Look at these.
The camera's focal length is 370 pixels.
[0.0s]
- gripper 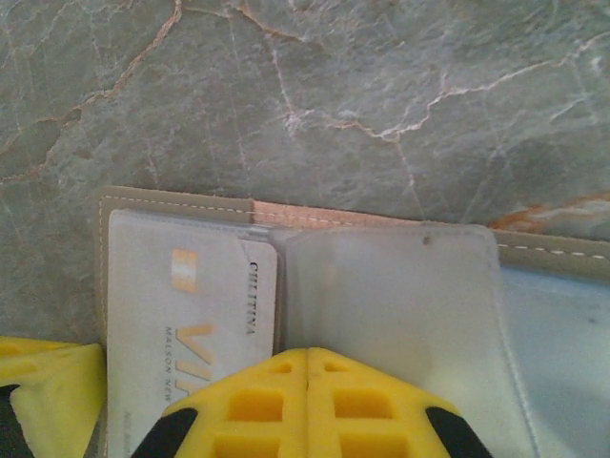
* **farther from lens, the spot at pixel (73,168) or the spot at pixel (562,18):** the spot at pixel (73,168)
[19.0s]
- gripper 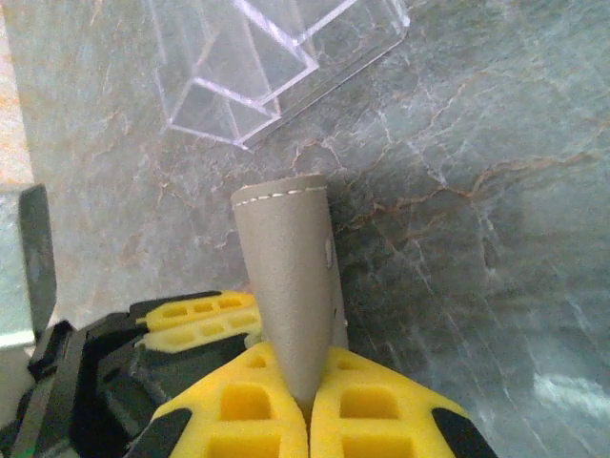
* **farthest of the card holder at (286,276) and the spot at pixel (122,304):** the spot at pixel (122,304)
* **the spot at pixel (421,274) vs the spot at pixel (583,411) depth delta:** 3 cm
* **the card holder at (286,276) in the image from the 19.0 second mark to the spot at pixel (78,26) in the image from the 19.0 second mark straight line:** 37 cm
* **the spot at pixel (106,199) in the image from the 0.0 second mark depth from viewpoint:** 13 cm
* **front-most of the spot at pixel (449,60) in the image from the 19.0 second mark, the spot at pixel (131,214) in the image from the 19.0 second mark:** the spot at pixel (449,60) in the image from the 19.0 second mark
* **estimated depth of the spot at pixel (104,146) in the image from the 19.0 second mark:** 32 cm
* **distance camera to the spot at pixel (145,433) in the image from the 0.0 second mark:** 11 cm
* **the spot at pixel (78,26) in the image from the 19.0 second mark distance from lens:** 33 cm
